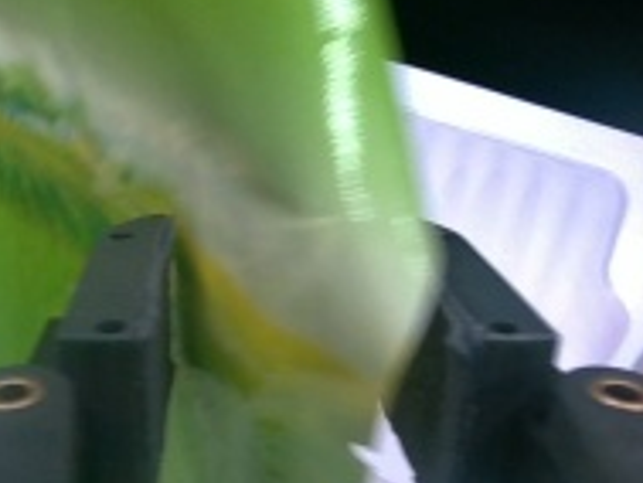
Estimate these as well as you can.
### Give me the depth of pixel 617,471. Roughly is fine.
Close to 7 cm.

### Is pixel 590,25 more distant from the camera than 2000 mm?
No.

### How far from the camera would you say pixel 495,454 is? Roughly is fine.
9 cm, roughly.

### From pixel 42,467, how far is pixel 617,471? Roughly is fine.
About 5 cm apart.

